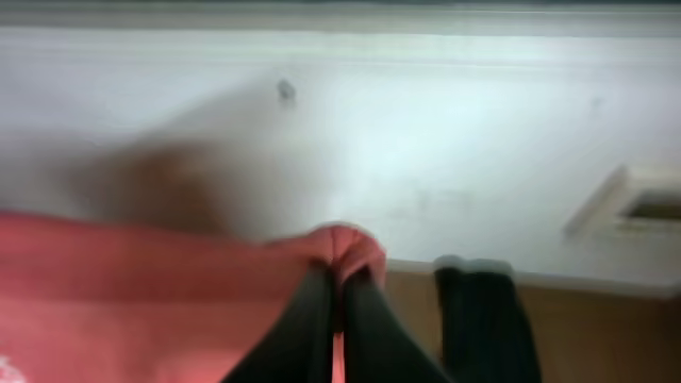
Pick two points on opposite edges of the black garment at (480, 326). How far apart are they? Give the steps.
True span: about 12.0 cm
Endpoints: (442, 330), (528, 322)
Apparent span = sqrt((528 - 442)^2 + (330 - 322)^2) = 86 px
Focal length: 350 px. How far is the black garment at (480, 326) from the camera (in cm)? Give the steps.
Distance from the camera = focal length * true span / apparent span = 350 * 12.0 / 86 = 48.8 cm
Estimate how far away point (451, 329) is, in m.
0.500
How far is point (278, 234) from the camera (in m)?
0.560
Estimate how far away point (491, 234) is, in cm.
48.2
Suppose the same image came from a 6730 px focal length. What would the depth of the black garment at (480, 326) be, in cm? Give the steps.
Distance from the camera = focal length * true span / apparent span = 6730 * 12.0 / 86 = 939.1 cm
